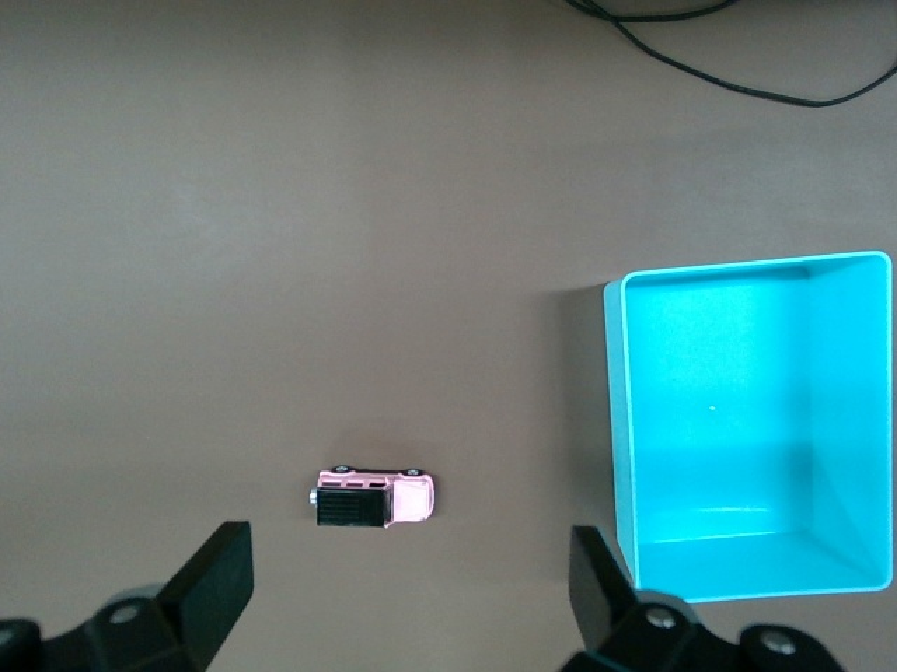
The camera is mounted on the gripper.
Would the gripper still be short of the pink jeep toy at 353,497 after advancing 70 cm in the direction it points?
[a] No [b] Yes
[a] No

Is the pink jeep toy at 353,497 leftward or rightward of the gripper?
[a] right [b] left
[b] left

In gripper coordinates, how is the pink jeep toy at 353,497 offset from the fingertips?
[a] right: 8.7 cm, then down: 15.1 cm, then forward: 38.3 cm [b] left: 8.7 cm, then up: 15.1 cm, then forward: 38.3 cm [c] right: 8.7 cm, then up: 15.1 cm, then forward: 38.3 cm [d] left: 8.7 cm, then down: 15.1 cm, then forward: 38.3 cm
[d] left: 8.7 cm, then down: 15.1 cm, then forward: 38.3 cm

